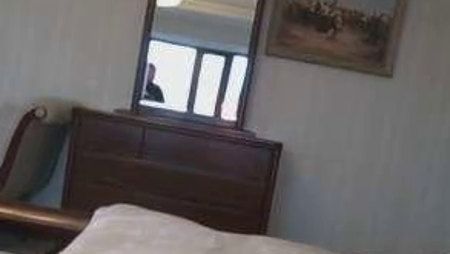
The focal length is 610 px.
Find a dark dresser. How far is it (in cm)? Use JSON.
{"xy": [206, 176], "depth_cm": 335.1}
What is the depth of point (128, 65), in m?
3.730
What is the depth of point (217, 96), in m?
3.746
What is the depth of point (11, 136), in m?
3.038
